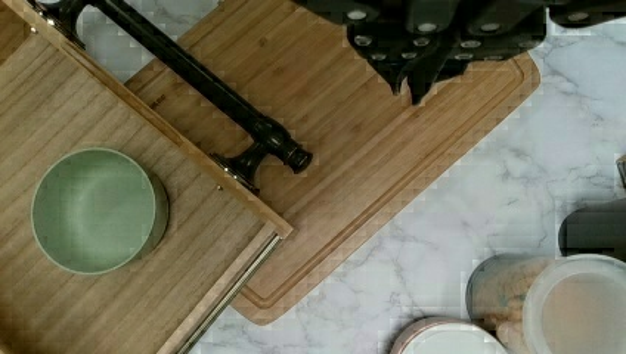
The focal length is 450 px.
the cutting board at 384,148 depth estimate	0.482 m.
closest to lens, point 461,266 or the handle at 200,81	The handle at 200,81.
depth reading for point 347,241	0.470 m.
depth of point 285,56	0.495 m.
